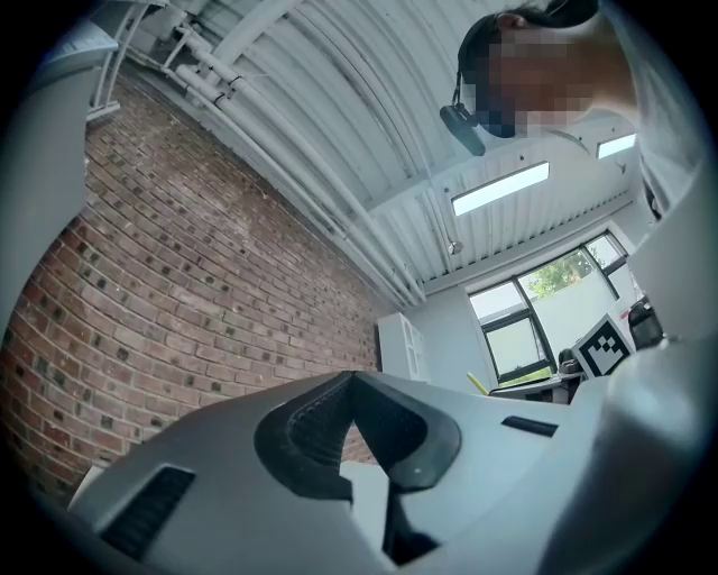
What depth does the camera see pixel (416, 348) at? The distance from the camera to pixel (416, 348) is 1.79 m.
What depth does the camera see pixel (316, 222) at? The distance from the camera to pixel (316, 222) is 1.54 m.
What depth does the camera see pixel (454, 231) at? The distance from the camera to pixel (454, 231) is 2.05 m.
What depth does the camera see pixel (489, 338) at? The distance from the camera to pixel (489, 338) is 2.43 m.
